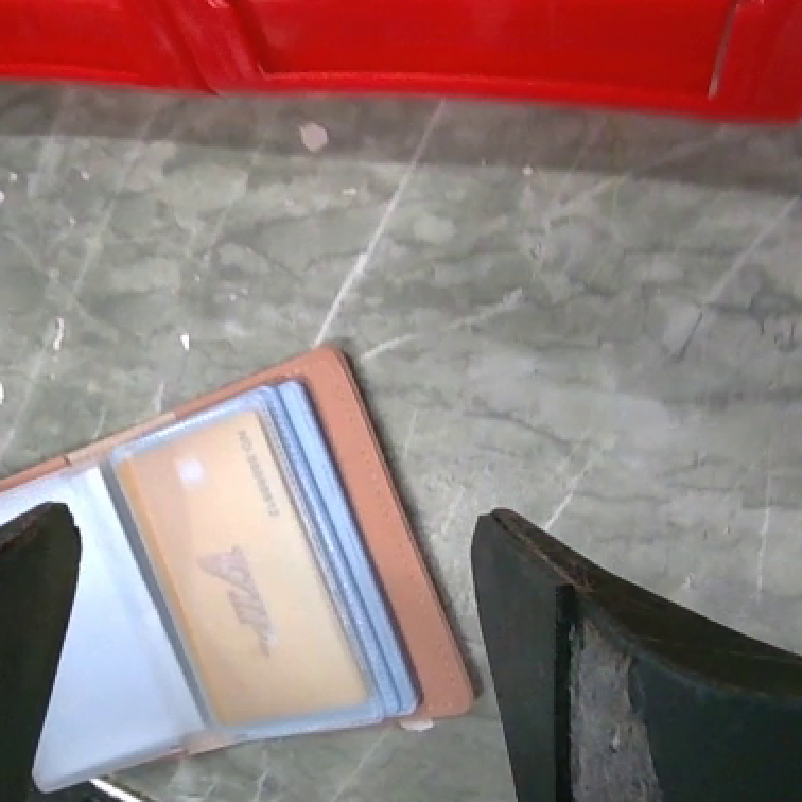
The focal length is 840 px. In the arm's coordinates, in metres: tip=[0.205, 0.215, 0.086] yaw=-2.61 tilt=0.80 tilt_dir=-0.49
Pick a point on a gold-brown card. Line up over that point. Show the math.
Gold-brown card: pixel (242, 582)
Spot straight below the gripper: (434, 432)
Gap right in the picture ≈ -0.050 m
Gap up in the picture ≈ -0.047 m
Picture right, in the arm's axes = (cos(yaw), sin(yaw)) = (cos(-2.61), sin(-2.61)) = (-0.862, -0.507)
Picture up, in the arm's axes = (-sin(yaw), cos(yaw)) = (0.507, -0.862)
Move = gap right · picture right + gap up · picture up = -0.050 · (-0.862, -0.507) + (-0.047) · (0.507, -0.862) = (0.019, 0.066) m
New position = tip + move = (0.205, 0.215) + (0.019, 0.066) = (0.224, 0.281) m
Length of the move = √(0.019² + 0.066²) = 0.069 m
Already lined up (within 0.02 m)? 0.069 ≥ 0.02, so no
